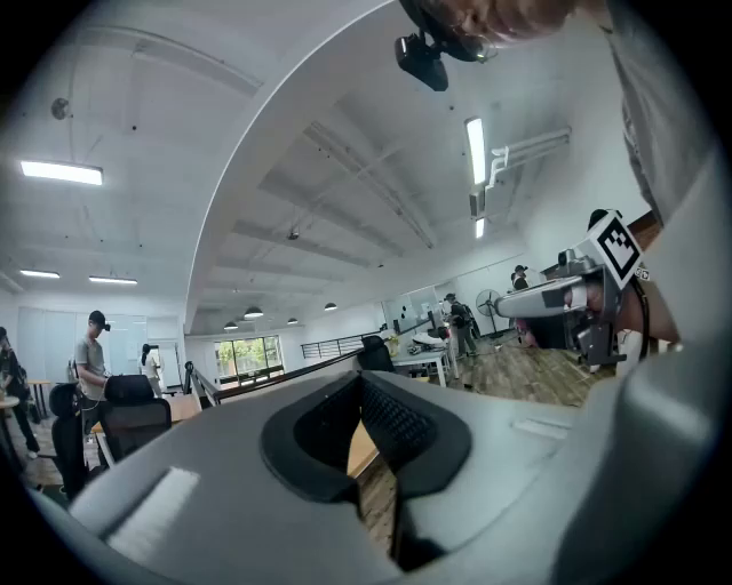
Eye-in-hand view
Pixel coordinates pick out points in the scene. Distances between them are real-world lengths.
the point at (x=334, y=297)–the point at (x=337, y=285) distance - 0.58 meters
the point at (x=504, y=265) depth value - 4.58 meters
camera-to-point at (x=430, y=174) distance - 2.71 meters
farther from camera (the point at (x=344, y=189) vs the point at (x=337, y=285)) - the point at (x=337, y=285)
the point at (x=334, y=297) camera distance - 7.59 meters
